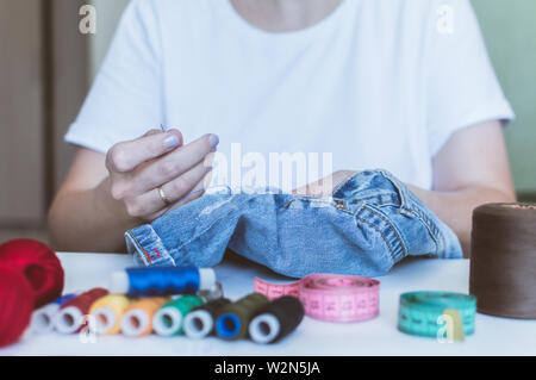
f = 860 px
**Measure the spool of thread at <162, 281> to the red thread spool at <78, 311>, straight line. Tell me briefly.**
5.4cm

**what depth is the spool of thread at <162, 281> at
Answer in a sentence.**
It's 53.8cm away.

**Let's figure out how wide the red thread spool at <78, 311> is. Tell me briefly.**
Close to 1.7cm.

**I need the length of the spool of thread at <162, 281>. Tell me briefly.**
6.5cm end to end.

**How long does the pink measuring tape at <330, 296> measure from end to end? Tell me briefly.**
8.2cm.

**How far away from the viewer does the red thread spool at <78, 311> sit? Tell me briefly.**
Somewhere near 52.0cm.

